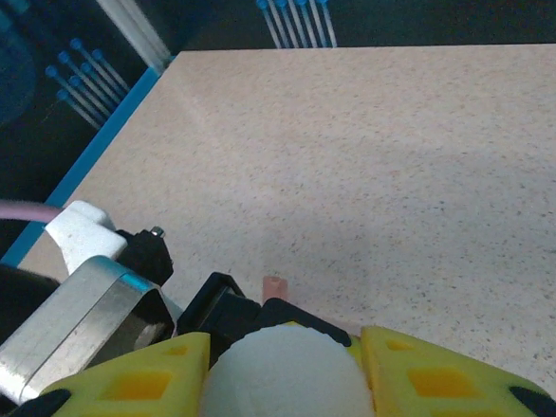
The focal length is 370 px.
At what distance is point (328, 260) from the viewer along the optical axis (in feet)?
1.356

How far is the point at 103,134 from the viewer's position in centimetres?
75.5

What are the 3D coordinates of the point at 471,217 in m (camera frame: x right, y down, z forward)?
(0.199, 0.009, 0.379)

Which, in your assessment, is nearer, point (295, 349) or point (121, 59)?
point (295, 349)

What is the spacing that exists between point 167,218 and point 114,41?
45.3 cm

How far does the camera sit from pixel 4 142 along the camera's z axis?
634 mm

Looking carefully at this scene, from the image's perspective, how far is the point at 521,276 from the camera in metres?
0.333

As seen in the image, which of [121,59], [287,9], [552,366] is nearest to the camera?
[552,366]

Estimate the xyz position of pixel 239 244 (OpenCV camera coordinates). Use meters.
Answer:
(-0.049, 0.045, 0.471)

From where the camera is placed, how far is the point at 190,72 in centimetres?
74.1

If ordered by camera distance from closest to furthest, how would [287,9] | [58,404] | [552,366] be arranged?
[58,404] < [552,366] < [287,9]

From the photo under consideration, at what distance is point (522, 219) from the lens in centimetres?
35.9

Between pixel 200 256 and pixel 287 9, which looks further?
pixel 287 9

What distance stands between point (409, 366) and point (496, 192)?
1.229 feet

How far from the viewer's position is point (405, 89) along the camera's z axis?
0.505 meters

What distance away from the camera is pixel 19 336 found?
96mm

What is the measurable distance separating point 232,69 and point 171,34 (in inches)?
7.61

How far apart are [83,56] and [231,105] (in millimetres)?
330

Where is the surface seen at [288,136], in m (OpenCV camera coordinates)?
(0.016, -0.104, 0.540)

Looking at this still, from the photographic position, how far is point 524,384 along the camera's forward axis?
0.063 metres

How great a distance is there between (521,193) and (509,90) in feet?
0.489

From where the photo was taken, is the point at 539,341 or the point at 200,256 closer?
the point at 539,341

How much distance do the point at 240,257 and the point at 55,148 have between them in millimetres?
484
